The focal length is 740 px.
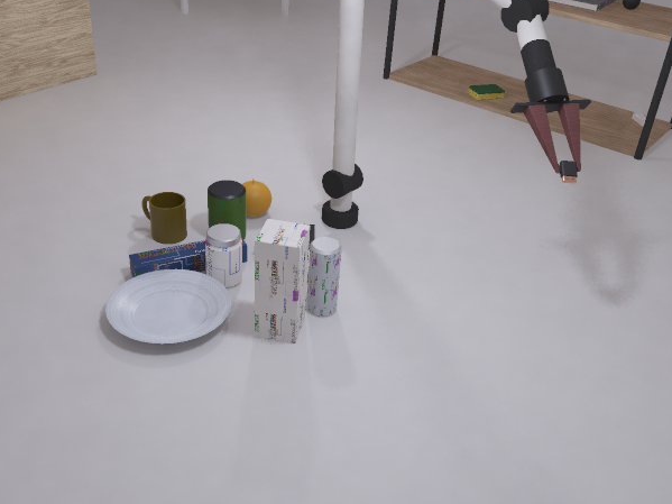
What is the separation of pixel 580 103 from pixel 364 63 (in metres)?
1.31

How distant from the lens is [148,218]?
1476 mm

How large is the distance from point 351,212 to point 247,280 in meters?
0.29

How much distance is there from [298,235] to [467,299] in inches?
14.97

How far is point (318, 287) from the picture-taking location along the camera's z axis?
1.24 metres

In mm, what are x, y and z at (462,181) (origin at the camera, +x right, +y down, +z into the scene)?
(300, -167, 1753)

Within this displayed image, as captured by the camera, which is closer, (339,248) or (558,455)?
(558,455)

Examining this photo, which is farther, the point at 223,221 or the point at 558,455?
the point at 223,221

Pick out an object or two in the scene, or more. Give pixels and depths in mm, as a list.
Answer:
- mug (166, 220): 1409 mm
- can (227, 204): 1395 mm
- plate (168, 307): 1265 mm
- box (281, 280): 1149 mm

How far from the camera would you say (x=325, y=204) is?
1.54 meters

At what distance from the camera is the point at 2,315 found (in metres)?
1.22

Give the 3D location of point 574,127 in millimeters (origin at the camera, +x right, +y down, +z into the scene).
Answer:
(385, -201, 1195)

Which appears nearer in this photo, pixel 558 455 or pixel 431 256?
pixel 558 455

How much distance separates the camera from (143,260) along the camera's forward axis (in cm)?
131.6

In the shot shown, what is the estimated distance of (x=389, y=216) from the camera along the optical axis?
1.59m

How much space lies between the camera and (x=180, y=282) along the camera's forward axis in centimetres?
131.4

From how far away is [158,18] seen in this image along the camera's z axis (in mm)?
2714

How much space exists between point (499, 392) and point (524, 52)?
55.9cm
